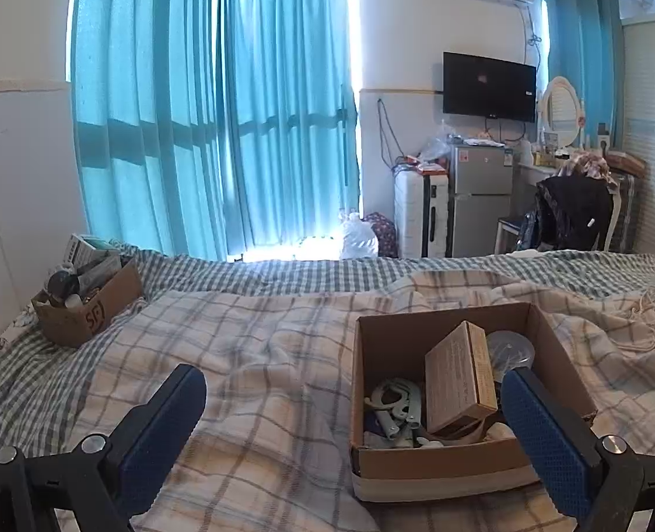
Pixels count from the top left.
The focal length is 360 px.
depth at the spot at pixel (279, 198) (millimetres)	2550
the spot at pixel (525, 508) camera range (millimetres)	248
measured depth of the spot at pixel (439, 426) (millimetres)	322
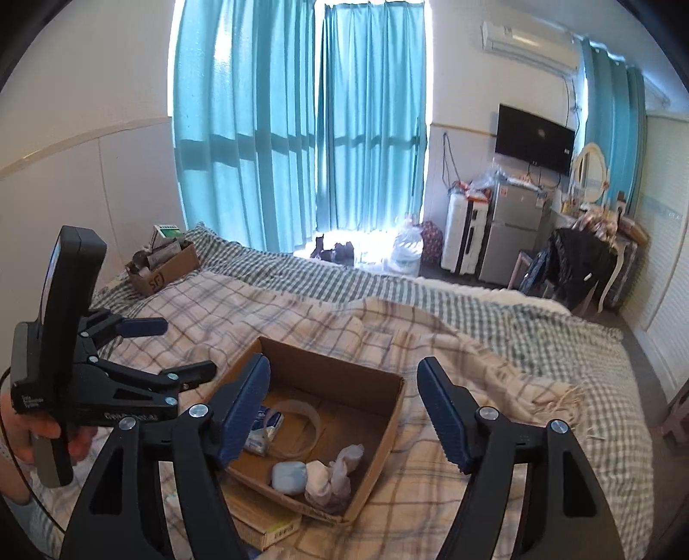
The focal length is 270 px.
depth at the spot at pixel (355, 171) (millimetres)	2279
the spot at pixel (418, 315) camera range (millimetres)	515
measured depth of the spot at pixel (262, 241) (millimetres)	1642
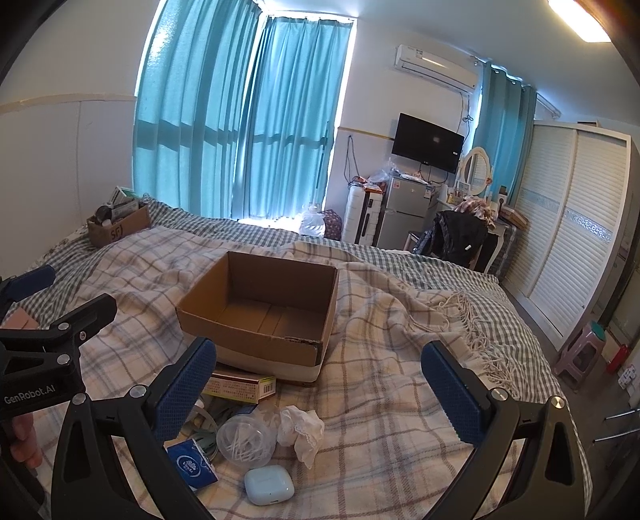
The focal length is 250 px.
depth at the spot at pixel (436, 115) (millimetres)	1956
the spot at pixel (190, 249) camera range (millimetres)	615
measured depth of the spot at pixel (269, 316) (millimetres)	476
